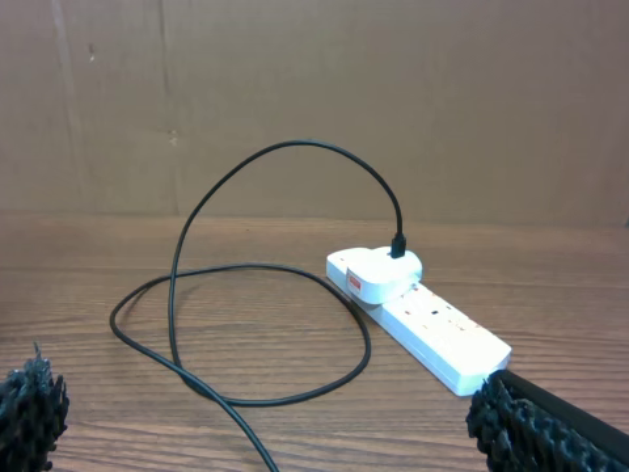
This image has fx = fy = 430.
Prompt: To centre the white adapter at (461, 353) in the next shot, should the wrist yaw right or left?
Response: Right.

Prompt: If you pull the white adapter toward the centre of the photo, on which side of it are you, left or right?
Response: Left.

